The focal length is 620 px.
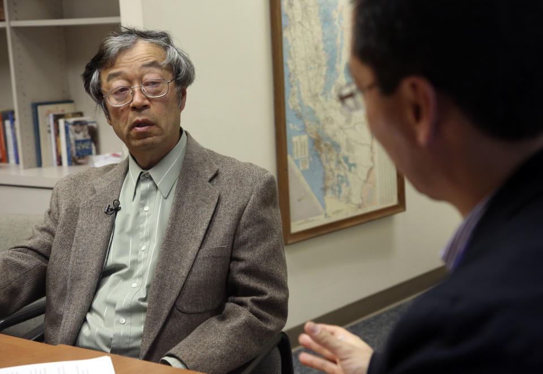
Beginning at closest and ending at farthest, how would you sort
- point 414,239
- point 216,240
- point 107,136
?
point 216,240 < point 107,136 < point 414,239

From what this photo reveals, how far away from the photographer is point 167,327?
5.72 feet

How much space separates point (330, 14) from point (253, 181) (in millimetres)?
1863

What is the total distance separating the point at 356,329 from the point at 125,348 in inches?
85.1

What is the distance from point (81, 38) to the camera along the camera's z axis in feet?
11.4

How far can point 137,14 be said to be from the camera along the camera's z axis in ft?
8.76

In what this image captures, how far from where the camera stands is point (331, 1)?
3.42 m

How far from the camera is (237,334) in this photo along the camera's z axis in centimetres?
170

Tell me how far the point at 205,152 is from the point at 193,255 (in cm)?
37

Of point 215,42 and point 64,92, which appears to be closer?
point 215,42

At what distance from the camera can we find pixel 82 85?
3.49 meters

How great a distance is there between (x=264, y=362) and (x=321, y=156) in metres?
1.82

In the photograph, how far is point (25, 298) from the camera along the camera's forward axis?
1919 mm

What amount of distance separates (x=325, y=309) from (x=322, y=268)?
262 millimetres

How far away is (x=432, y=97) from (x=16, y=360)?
1189 millimetres

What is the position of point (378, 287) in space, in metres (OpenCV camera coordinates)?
(0.68, 0.64, 3.98)

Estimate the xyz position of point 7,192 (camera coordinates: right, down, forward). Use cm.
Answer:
(-137, 3, 322)

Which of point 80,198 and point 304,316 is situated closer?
point 80,198

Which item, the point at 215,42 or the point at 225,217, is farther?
the point at 215,42

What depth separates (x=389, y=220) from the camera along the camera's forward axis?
399cm

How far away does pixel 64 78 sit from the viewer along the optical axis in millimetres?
3527

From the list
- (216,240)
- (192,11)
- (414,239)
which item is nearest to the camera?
(216,240)

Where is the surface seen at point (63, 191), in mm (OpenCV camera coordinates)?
(-680, 14, 2041)
